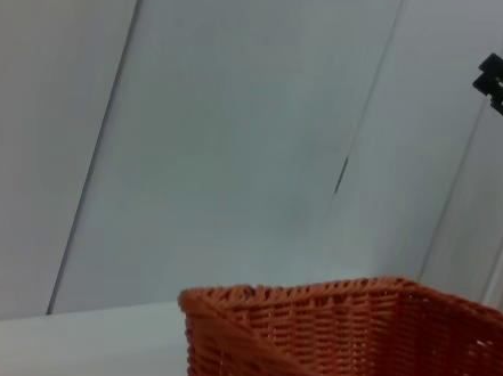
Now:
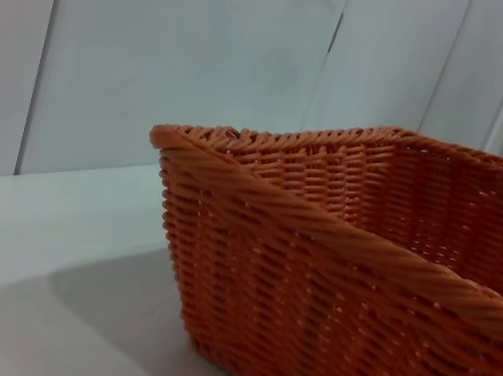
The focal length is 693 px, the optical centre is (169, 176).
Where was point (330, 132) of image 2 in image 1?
[337, 283]
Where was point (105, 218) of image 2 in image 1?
[130, 357]
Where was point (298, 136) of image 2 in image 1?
[307, 288]
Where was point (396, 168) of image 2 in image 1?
[399, 316]
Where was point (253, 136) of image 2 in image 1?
[267, 291]
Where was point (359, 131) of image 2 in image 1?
[364, 281]
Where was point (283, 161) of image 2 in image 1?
[294, 313]
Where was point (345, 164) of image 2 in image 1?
[351, 313]
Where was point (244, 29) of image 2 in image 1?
[258, 177]
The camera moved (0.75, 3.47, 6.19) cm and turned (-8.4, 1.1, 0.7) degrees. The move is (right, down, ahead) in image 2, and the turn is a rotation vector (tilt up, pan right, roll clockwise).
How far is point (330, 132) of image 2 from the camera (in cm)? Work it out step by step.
Match in image 1: (337, 283)
Lens distortion: small
Without the rotation = (337, 283) rotated by (8.4, -1.1, -0.7) degrees = (322, 178)
Parallax in y = 178 - 132 = 46 px
Pixels from centre = 178 - 176 = 2 px
Depth = (focal length · move down - pixels from centre · move ahead) / parallax = (693 · 3.47 - 2 · 6.19) / 46 = (2404.71 - 12.38) / 46 = 2392.33 / 46 = 52.0 cm
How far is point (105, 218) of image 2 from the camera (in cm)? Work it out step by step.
Match in image 1: (130, 357)
Lens distortion: small
Without the rotation = (130, 357) rotated by (8.4, -1.1, -0.7) degrees = (119, 252)
Parallax in y = 252 - 218 = 34 px
Pixels from centre = 252 - 176 = 76 px
Depth = (focal length · move down - pixels from centre · move ahead) / parallax = (693 · 3.47 - 76 · 6.19) / 34 = (2404.71 - 470.44) / 34 = 1934.27 / 34 = 56.9 cm
